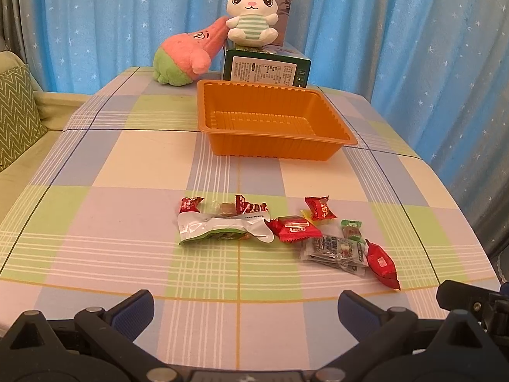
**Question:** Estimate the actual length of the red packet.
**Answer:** 2.0 inches

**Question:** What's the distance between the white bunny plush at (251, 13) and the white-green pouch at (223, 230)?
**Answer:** 21.3 inches

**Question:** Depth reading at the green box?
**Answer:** 24.0 inches

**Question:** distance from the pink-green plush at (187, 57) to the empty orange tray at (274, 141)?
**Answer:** 14.7 inches

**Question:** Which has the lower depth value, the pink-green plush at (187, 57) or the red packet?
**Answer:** The red packet

